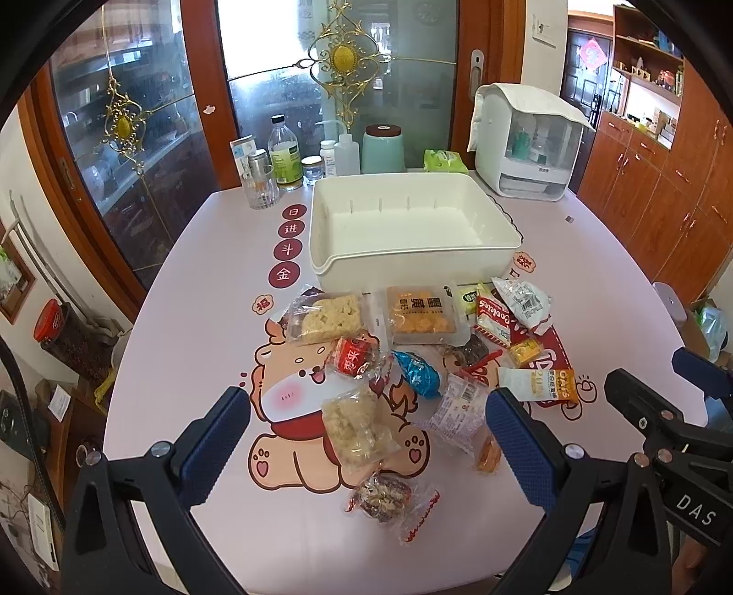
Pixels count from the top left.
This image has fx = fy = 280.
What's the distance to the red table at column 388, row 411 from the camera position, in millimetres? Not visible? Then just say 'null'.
null
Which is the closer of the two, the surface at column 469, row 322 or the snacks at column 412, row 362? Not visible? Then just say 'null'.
snacks at column 412, row 362
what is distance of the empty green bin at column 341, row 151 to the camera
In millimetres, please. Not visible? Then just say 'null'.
null
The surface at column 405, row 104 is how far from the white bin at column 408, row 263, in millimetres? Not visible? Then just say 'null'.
539
